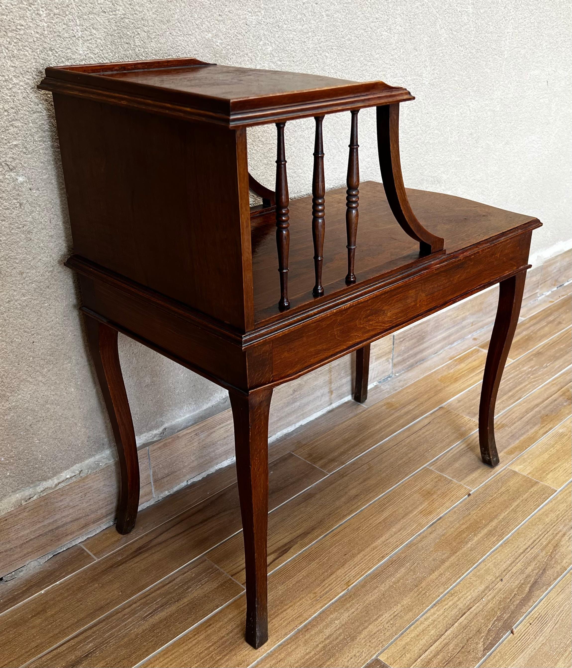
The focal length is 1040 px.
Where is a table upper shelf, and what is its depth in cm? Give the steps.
Pixel: (218, 90)
Edges: (42, 82), (413, 98)
Span in the image = √((413 − 42)² + (98 − 82)²) = 371 px
True span ≈ 45.4 cm
Distance = focal length × true span ÷ span in the image = 1040 × 45.4 ÷ 371 = 127.3 cm
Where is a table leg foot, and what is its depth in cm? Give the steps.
Pixel: (253, 502)
Edges: (251, 392), (257, 646)
Span in the image = √((257 − 251)² + (646 − 392)²) = 254 px
True span ≈ 34.4 cm
Distance = focal length × true span ÷ span in the image = 1040 × 34.4 ÷ 254 = 140.9 cm
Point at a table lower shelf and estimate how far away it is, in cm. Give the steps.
Pixel: (369, 245)
Edges: (253, 271), (533, 217)
Span in the image = √((533 − 253)² + (271 − 217)²) = 285 px
True span ≈ 43.5 cm
Distance = focal length × true span ÷ span in the image = 1040 × 43.5 ÷ 285 = 158.7 cm
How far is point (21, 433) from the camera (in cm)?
159.0
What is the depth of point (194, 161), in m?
1.255
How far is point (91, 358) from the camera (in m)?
1.643
